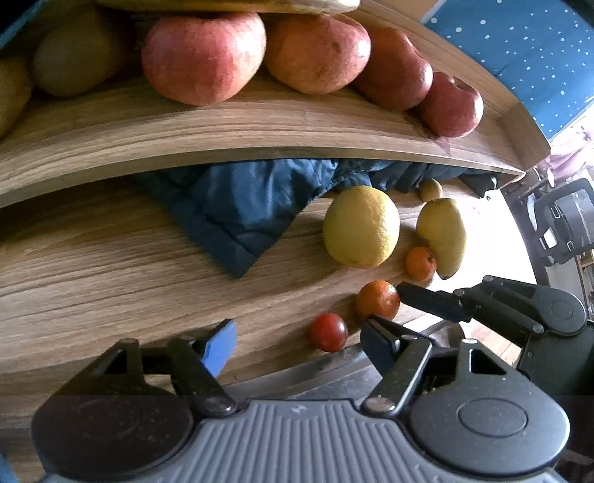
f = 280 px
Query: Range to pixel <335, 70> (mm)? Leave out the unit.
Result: 132
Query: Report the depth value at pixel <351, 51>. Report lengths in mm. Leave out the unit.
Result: 123
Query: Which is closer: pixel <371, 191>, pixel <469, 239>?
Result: pixel <371, 191>
